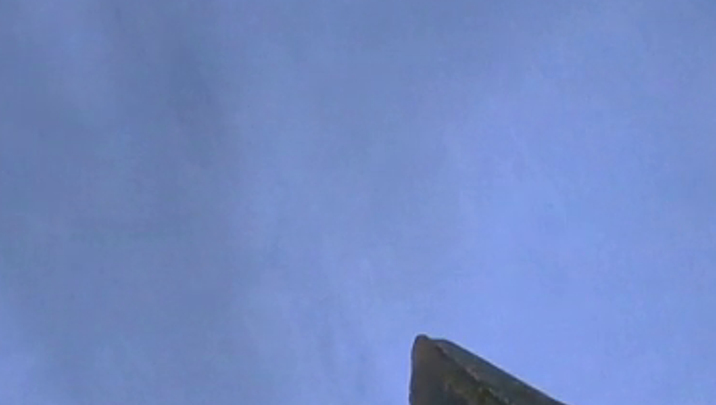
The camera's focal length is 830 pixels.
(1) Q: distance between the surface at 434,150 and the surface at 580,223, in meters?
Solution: Around 0.042 m.
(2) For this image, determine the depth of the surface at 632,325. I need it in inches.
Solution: That's 9.3 in.
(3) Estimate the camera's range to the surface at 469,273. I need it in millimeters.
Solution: Maybe 233 mm.
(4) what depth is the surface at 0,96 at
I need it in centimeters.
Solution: I'd estimate 22.6 cm.
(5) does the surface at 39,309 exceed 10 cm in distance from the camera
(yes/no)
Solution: Yes.
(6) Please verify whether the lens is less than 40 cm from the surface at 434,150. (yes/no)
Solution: Yes.
